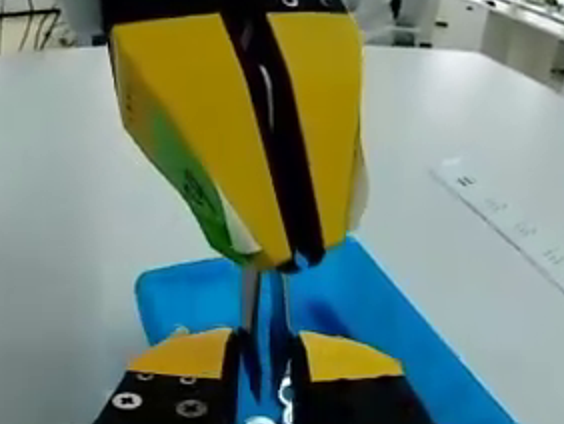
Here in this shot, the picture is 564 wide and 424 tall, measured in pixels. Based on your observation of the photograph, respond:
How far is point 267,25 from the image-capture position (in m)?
0.080

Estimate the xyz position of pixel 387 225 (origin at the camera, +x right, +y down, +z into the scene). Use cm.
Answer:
(8.6, 1.2, 34.1)

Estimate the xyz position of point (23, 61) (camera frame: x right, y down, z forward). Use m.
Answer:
(-0.405, -0.221, 0.540)

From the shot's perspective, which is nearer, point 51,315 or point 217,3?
point 217,3

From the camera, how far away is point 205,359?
0.093 metres

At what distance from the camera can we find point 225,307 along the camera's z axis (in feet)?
0.737

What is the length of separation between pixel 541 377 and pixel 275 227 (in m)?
0.253

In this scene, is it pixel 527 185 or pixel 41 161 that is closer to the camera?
pixel 41 161

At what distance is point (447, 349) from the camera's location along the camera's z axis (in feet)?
0.589

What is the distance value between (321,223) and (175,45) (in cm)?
4.2

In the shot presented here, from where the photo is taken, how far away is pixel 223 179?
71mm

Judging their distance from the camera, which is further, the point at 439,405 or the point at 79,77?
the point at 79,77

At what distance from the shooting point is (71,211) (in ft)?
0.973

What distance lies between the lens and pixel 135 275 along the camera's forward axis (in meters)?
0.261

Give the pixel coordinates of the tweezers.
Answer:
(253, 305)

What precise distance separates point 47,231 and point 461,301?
0.299 meters

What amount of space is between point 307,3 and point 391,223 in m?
0.279

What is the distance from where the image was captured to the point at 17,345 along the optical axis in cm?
19.8
